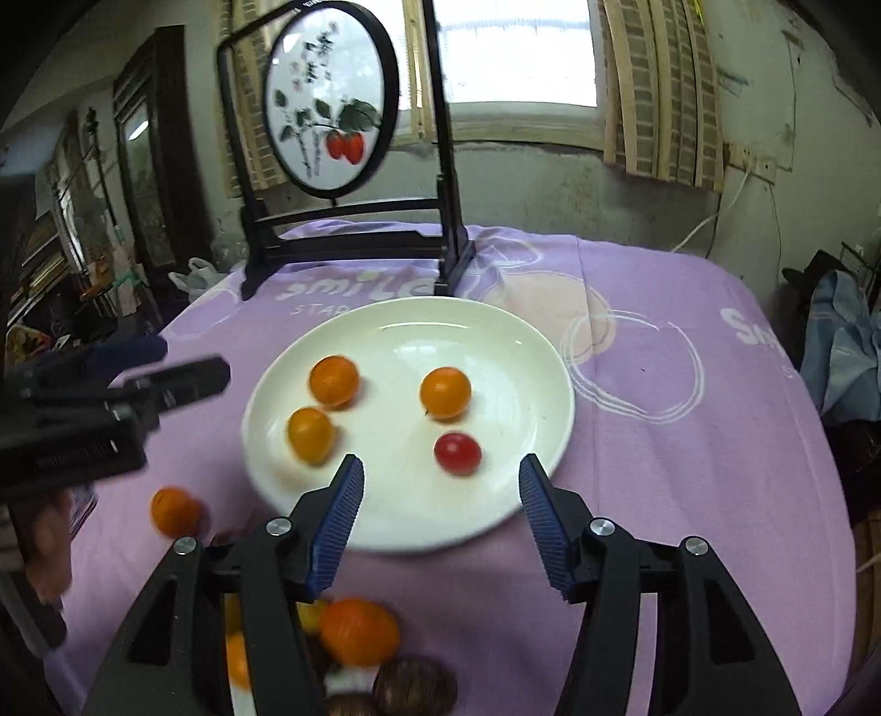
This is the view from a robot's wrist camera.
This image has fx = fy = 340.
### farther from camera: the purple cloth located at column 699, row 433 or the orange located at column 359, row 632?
the purple cloth

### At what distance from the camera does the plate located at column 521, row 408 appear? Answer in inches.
It's about 10.2 in away.

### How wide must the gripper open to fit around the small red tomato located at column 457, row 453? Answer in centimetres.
I'd estimate 3.1 cm.

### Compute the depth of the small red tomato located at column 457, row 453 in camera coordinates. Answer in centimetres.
Maybe 21.0 cm.

